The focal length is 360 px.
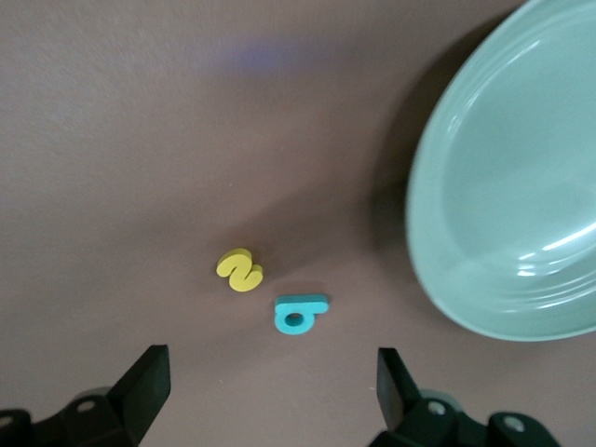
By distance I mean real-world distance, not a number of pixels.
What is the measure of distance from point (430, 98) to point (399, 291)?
0.115 m

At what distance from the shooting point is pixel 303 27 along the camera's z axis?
0.526ft

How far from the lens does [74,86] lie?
0.162 m

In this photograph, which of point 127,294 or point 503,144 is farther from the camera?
point 127,294

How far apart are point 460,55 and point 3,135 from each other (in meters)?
0.220

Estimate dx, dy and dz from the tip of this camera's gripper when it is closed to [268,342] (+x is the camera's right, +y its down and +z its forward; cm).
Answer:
(-1.0, 1.7, 7.1)

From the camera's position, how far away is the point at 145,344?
22.6cm

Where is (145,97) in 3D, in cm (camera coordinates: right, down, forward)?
(-7.2, -6.0, 16.7)

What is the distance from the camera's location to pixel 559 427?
0.992 ft

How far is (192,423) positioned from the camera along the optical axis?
10.25 inches

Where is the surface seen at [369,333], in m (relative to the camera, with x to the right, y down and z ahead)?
(0.046, 0.072, 0.239)

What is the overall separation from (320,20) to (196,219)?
4.51 inches

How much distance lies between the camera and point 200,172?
0.603 ft

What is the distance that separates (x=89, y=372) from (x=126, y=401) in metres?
0.149

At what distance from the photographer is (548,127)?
0.606ft

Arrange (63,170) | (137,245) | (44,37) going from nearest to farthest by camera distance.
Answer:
1. (44,37)
2. (63,170)
3. (137,245)

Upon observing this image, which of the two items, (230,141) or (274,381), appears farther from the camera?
(274,381)

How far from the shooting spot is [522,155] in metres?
0.190

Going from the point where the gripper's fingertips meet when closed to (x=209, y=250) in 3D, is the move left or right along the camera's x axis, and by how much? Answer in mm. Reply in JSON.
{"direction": "left", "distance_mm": 40}

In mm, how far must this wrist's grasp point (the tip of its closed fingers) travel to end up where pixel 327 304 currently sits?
61

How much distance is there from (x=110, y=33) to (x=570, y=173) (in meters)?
0.242

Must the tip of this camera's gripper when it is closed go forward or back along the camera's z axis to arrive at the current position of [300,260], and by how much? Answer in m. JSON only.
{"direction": "forward", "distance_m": 0.047}

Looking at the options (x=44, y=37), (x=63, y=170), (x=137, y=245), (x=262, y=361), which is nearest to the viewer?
(x=44, y=37)

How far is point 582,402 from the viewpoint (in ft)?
0.952

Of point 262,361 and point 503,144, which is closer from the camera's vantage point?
point 503,144

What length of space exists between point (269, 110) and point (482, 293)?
16.7cm

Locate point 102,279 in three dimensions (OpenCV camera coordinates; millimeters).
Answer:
(-113, 31, 205)
